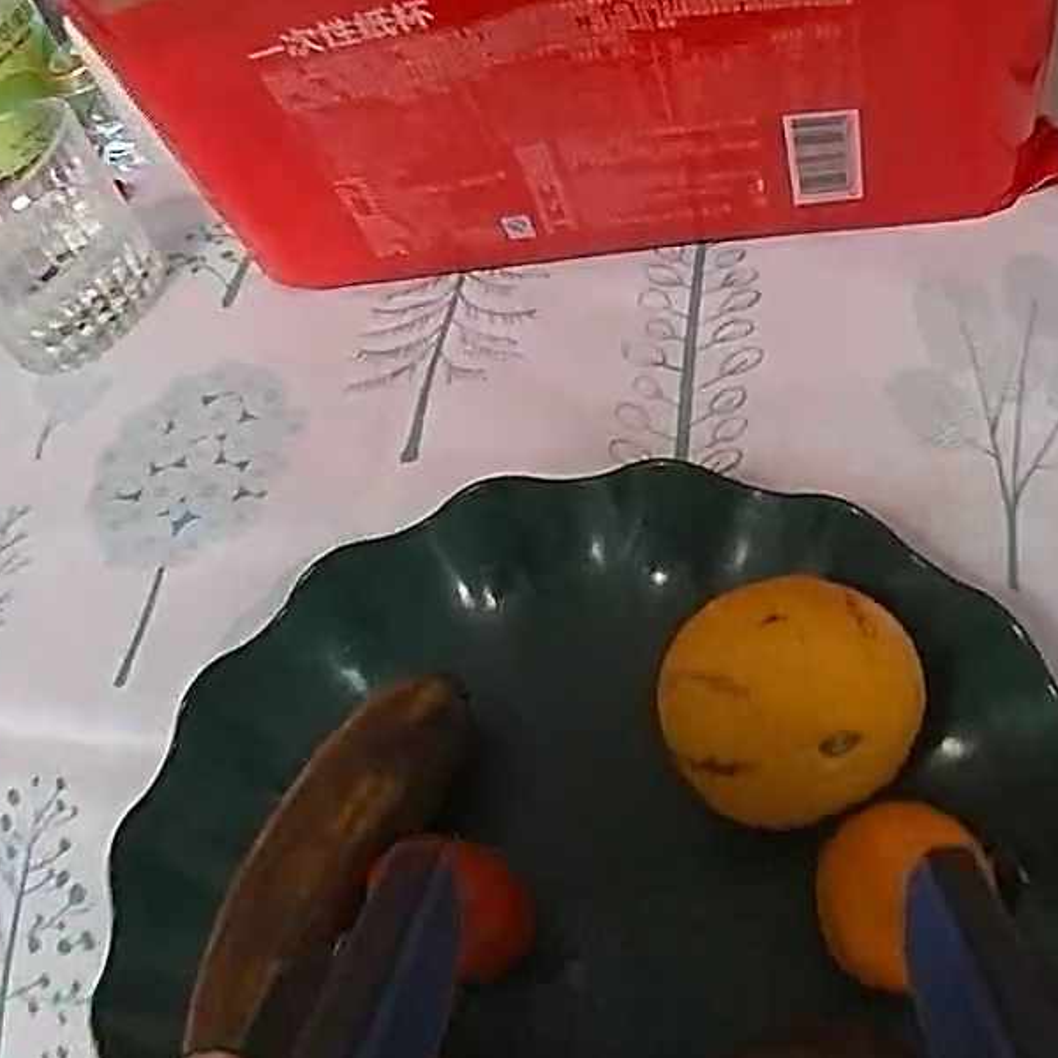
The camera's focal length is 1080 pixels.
Operator: Does the large yellow fruit at (789, 693) measure under 37 mm across? (yes/no)
Robot: no
Operator: camera fixed. does the large yellow fruit at (789, 693) move left or right to get centred horizontally?
Robot: left
Operator: camera frame: the location of the large yellow fruit at (789, 693) relative to the large orange at (877, 843), as left/right, up/down, forward/back distances?
Robot: left 17 mm, then up 29 mm, then forward 4 mm
